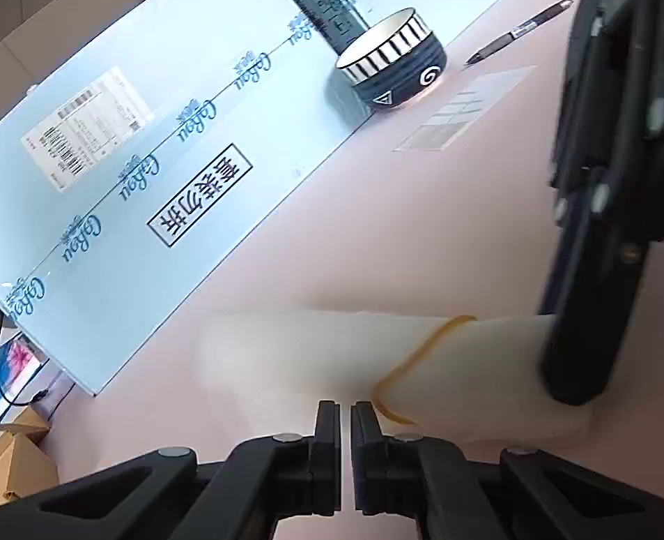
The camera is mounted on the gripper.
**Question:** is the spot at pixel 551,349 nearer to camera compared to the spot at pixel 108,338
A: Yes B: No
**Answer:** A

**Question:** is the spot at pixel 106,151 nearer to camera compared to the spot at pixel 624,275
A: No B: Yes
**Answer:** A

**Question:** is the spot at pixel 524,21 nearer to camera compared to the spot at pixel 419,263
A: Yes B: No
**Answer:** B

**Question:** From this vantage point, how far off is the spot at pixel 84,333?
A: 65.7 inches B: 35.9 inches C: 10.7 inches D: 19.6 inches
**Answer:** D

**Question:** Straight-line distance, the spot at pixel 551,349 to the spot at pixel 84,333?
A: 42.3 inches B: 19.3 inches
**Answer:** B

